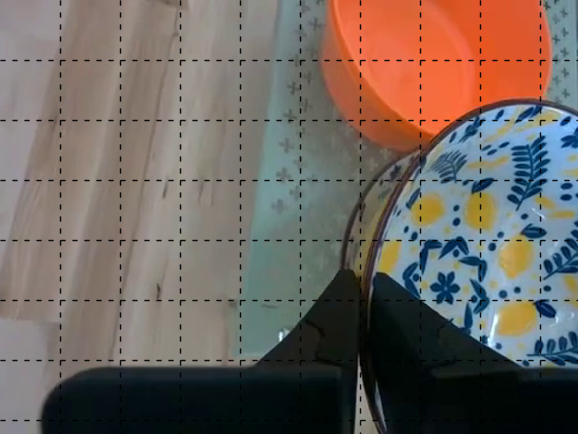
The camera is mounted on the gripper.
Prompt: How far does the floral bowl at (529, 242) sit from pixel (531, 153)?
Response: 3.6 centimetres

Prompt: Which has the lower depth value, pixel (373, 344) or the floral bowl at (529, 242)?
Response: pixel (373, 344)

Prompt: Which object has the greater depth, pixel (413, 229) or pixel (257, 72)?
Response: pixel (257, 72)

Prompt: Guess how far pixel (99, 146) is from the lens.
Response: 30.9 centimetres

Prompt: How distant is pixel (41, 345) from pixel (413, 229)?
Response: 27.2 centimetres

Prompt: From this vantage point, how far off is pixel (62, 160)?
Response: 30.2 centimetres

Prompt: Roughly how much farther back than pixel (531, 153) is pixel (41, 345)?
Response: 15.3 centimetres

